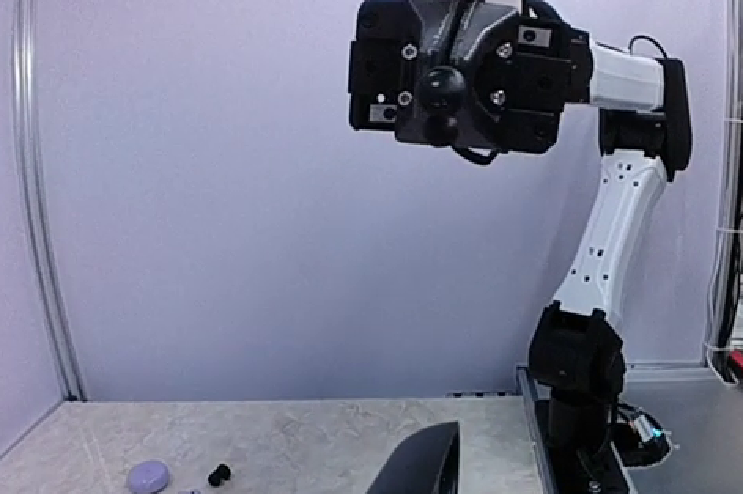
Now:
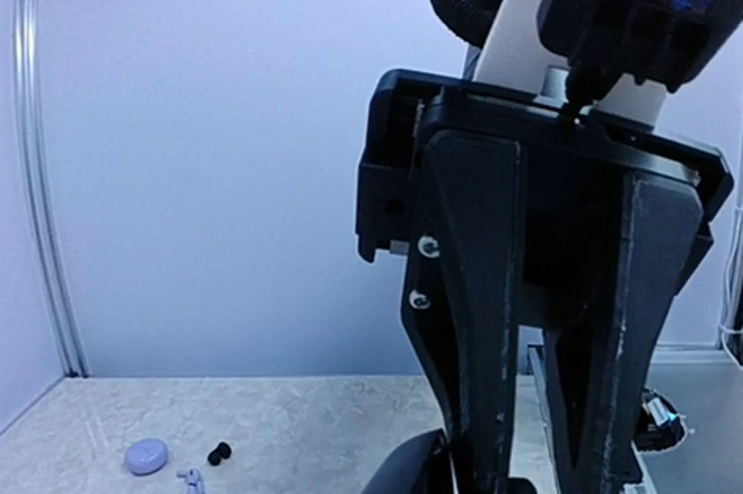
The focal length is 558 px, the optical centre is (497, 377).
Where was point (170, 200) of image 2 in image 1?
[167, 227]
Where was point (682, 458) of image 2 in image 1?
[667, 473]
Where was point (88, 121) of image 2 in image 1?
[86, 149]
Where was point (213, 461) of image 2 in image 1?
[213, 482]
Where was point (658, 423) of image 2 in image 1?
[644, 440]
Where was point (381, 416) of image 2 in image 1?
[376, 437]
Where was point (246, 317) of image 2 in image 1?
[242, 341]
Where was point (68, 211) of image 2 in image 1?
[66, 237]
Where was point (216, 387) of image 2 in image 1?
[214, 411]
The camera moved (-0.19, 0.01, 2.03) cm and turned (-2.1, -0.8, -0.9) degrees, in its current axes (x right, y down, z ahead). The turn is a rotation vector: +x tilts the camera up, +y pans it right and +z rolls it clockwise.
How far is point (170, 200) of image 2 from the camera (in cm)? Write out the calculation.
Same point in image 1: (167, 227)
Lens distortion: too large to triangulate
Depth ≈ 64.6 cm
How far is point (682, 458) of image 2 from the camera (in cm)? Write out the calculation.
Same point in image 1: (667, 473)
Lens distortion: too large to triangulate
Depth ≈ 52.9 cm
